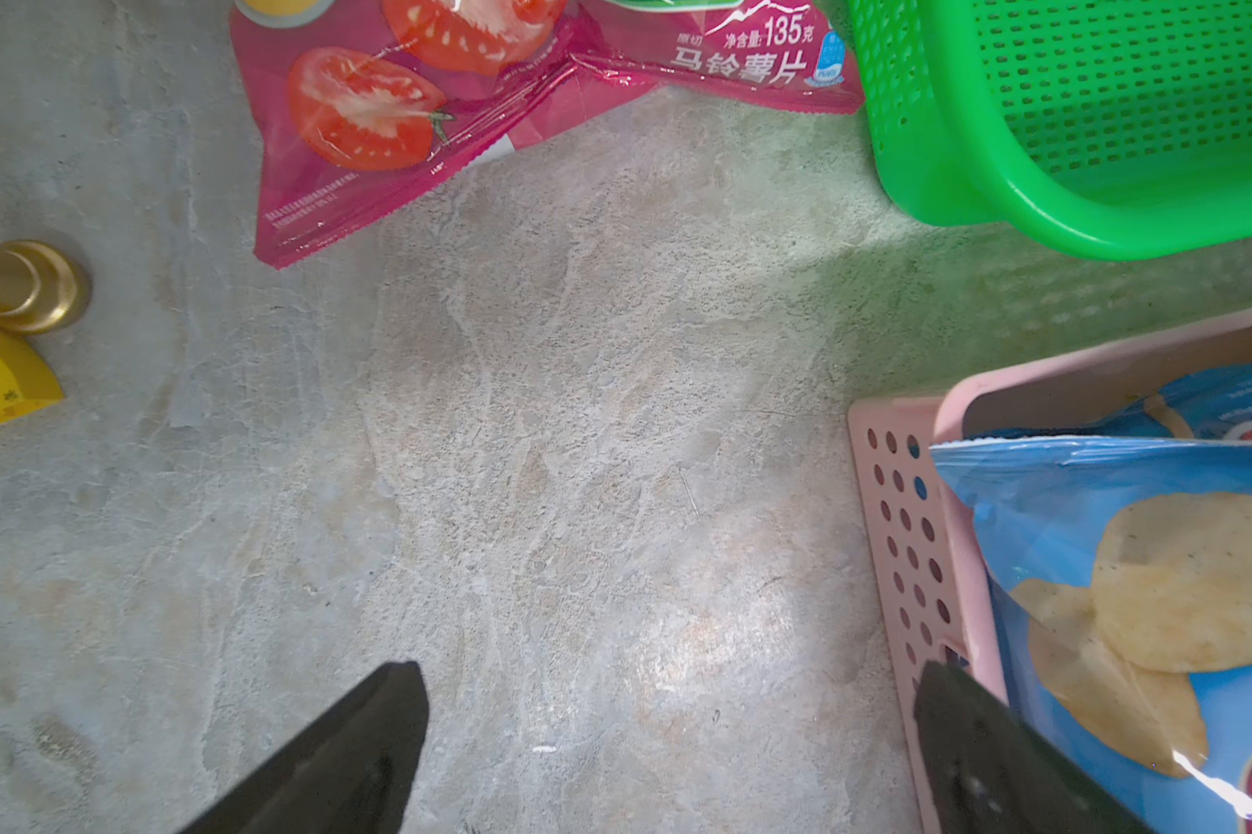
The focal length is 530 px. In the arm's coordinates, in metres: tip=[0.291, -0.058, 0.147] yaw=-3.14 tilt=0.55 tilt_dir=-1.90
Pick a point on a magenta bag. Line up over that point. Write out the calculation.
Magenta bag: at (452, 15)
Going straight down, the gripper lands at: (612, 518)
Offset right in the picture ≈ -0.050 m
Offset up in the picture ≈ 0.141 m
Picture right, in the arm's axes = (cos(yaw), sin(yaw)) = (cos(-3.14), sin(-3.14)) = (-1.000, -0.002)
Picture up, in the arm's axes = (-sin(yaw), cos(yaw)) = (0.002, -1.000)
Move = offset right × picture right + offset up × picture up = -0.050 × (-1.000, -0.002) + 0.141 × (0.002, -1.000) = (0.050, -0.141) m
Goal = tip + move = (0.291, -0.058) + (0.050, -0.141) = (0.341, -0.199) m
Length of the move = √(0.050² + (-0.141)²) = 0.150 m
Lined up to begin with (within 0.02 m)? 0.150 ≥ 0.02, so no
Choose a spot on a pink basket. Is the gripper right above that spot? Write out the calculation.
Pink basket: at (893, 487)
Going straight down, the gripper lands at: (612, 518)
Offset right in the picture ≈ 0.109 m
Offset up in the picture ≈ 0.014 m
Picture right, in the arm's axes = (cos(yaw), sin(yaw)) = (cos(-3.14), sin(-3.14)) = (-1.000, -0.002)
Picture up, in the arm's axes = (-sin(yaw), cos(yaw)) = (0.002, -1.000)
Move = offset right × picture right + offset up × picture up = 0.109 × (-1.000, -0.002) + 0.014 × (0.002, -1.000) = (-0.109, -0.014) m
Goal = tip + move = (0.291, -0.058) + (-0.109, -0.014) = (0.182, -0.072) m
Length of the move = √((-0.109)² + (-0.014)²) = 0.110 m
Lined up (within 0.02 m)? 0.110 ≥ 0.02, so no
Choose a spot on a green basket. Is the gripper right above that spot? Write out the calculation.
Green basket: at (1159, 65)
Going straight down, the gripper lands at: (612, 518)
Offset right in the picture ≈ 0.288 m
Offset up in the picture ≈ 0.215 m
Picture right, in the arm's axes = (cos(yaw), sin(yaw)) = (cos(-3.14), sin(-3.14)) = (-1.000, -0.002)
Picture up, in the arm's axes = (-sin(yaw), cos(yaw)) = (0.002, -1.000)
Move = offset right × picture right + offset up × picture up = 0.288 × (-1.000, -0.002) + 0.215 × (0.002, -1.000) = (-0.288, -0.216) m
Goal = tip + move = (0.291, -0.058) + (-0.288, -0.216) = (0.003, -0.274) m
Length of the move = √((-0.288)² + (-0.216)²) = 0.360 m
Lined up (within 0.02 m)? 0.360 ≥ 0.02, so no
